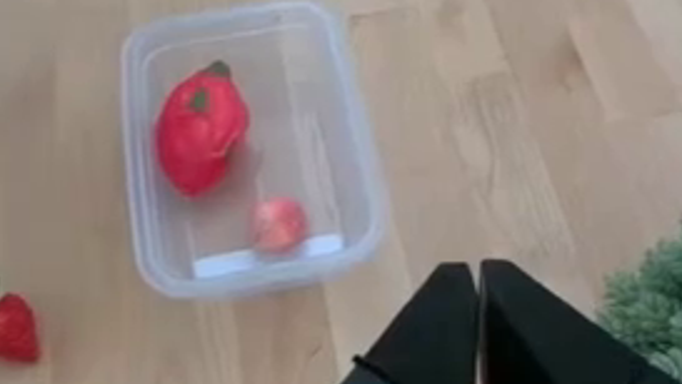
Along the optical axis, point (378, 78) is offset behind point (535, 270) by 2.7 in.
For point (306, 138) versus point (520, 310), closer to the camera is point (520, 310).
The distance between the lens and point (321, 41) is 20.3 in.
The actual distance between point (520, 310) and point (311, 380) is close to 13.2 in.
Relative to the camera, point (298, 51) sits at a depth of 20.2 in.
